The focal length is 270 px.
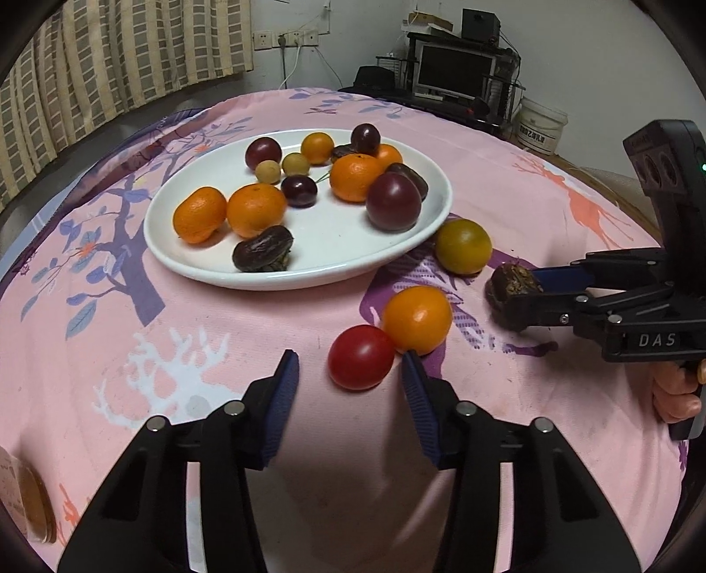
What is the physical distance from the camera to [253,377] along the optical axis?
0.127 meters

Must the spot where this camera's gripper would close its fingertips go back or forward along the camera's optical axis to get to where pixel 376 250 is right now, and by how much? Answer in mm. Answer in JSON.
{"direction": "forward", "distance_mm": 47}

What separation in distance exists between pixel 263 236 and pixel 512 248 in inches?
7.57

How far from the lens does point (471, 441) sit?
6.1cm

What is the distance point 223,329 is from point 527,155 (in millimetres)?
501

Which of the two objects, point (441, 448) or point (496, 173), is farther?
point (496, 173)

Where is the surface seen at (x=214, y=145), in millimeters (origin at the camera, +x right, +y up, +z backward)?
(-202, 217, -330)

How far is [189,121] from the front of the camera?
38.6 centimetres

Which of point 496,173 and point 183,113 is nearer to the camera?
point 496,173

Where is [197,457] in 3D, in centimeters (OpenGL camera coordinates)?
(-4.6, -5.1, -6.2)

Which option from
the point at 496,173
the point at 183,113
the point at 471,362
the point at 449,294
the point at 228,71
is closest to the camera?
the point at 471,362

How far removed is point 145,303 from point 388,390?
0.552ft

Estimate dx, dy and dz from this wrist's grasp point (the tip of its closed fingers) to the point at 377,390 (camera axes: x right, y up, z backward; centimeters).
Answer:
(1.4, -1.4, 0.6)

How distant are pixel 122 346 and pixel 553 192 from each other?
479 mm

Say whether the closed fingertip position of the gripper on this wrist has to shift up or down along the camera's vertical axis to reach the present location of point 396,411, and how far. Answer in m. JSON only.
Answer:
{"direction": "down", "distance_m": 0.023}

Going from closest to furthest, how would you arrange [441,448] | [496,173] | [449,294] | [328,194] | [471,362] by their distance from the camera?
[441,448], [471,362], [449,294], [328,194], [496,173]

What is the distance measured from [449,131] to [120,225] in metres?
0.491

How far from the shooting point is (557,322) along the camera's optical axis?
0.357 feet

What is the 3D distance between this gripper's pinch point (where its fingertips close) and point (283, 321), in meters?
0.043

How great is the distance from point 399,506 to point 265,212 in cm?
18.0

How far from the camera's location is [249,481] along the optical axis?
92mm

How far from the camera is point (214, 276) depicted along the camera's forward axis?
0.121 metres

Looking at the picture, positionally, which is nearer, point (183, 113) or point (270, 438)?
point (270, 438)

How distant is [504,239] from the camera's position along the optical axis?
20.5 centimetres

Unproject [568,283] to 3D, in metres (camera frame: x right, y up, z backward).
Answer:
(0.144, 0.004, -0.136)

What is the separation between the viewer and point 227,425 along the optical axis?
6.7cm

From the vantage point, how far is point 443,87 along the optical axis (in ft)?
3.671
